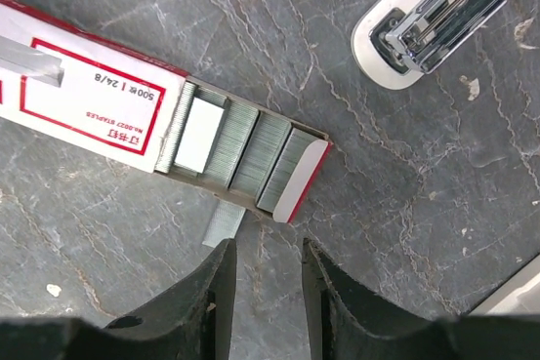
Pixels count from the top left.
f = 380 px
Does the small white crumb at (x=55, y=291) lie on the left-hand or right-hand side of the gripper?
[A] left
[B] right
A
